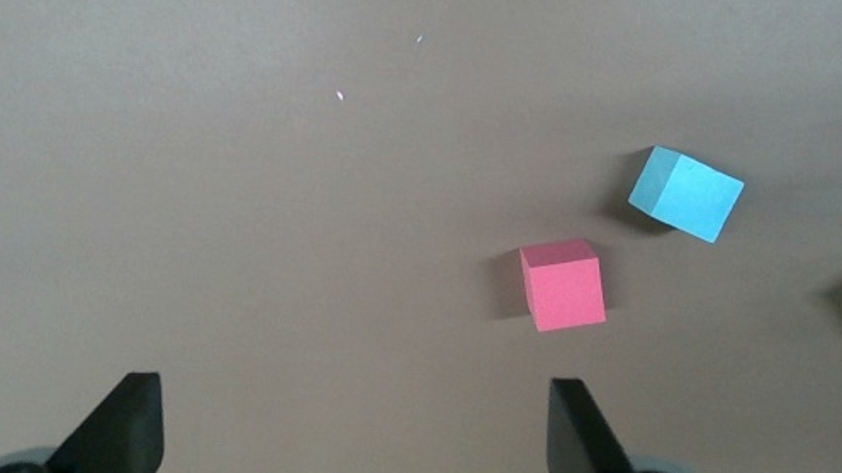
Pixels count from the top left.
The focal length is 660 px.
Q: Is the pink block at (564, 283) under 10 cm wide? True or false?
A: true
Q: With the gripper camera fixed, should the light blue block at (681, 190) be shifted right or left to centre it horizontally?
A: left
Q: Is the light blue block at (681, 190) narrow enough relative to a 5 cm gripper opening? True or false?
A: false
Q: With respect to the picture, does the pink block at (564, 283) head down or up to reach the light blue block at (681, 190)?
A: up
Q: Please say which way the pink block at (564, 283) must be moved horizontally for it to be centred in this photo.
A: left
